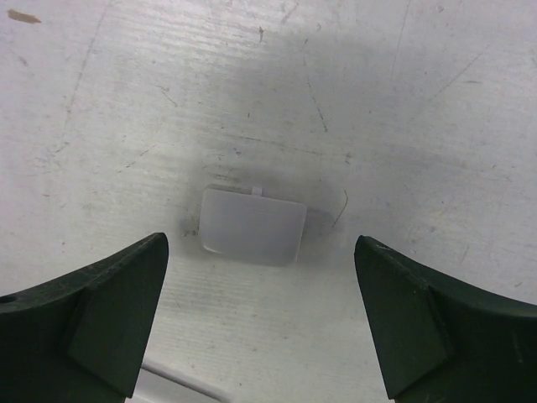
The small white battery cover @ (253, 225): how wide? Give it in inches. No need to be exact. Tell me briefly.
For the small white battery cover @ (253, 225), the width is 2 inches.

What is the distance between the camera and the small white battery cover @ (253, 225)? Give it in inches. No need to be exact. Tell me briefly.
The camera sees the small white battery cover @ (253, 225) at a depth of 6 inches.

